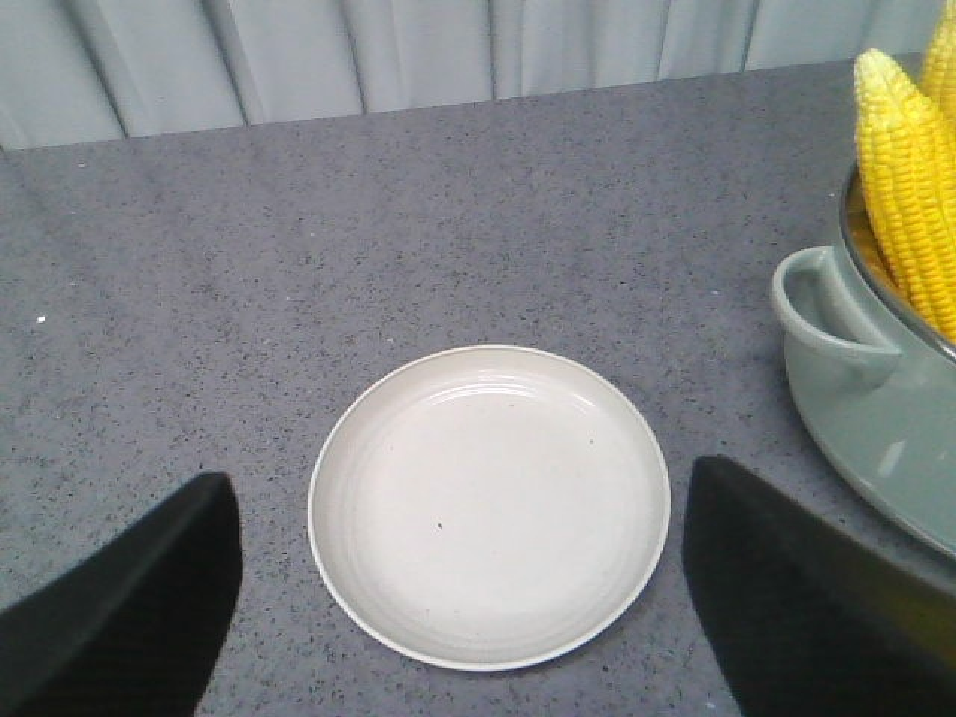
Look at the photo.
Q: If the robot grabbed at the view's centre and missed the pale green electric pot at (871, 374), which way should the next attempt move, right or left? Answer in JSON.
A: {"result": "right"}
Q: To lose sight of the corn as quickly as possible by panning, which way should the camera go, left or right? Answer in JSON.
A: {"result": "left"}
Q: After flipping this image so left swaps with right, is the corn on the left or right? Answer in JSON.
A: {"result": "left"}
Q: Suppose the pale green electric pot at (871, 374) gets nudged to the right in the picture; would it end up more centred? Answer in JSON.
A: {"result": "no"}
